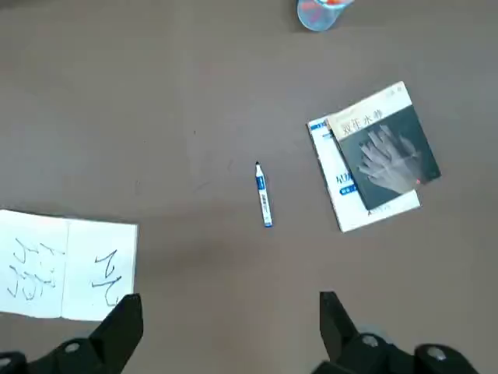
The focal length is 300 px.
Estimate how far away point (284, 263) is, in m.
0.641
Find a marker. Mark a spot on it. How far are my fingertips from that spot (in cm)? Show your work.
Where the fingertips would meet: at (233, 294), depth ≈ 15.6 cm
Marker: at (263, 195), depth ≈ 62.3 cm
Forward = object depth - fingertip depth = 62.3 - 15.6 = 46.7 cm
Right of the fingertips ≈ 3.6 cm
Down from the fingertips ≈ -4.1 cm
Distance = √(forward² + right² + down²) = √(46.7² + 3.6² + (-4.1)²) = 47.0 cm
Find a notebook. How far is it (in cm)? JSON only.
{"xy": [65, 265], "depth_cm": 61.7}
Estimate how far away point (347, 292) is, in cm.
64.9
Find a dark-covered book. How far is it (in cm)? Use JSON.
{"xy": [389, 156], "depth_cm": 60.1}
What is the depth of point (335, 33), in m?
0.608
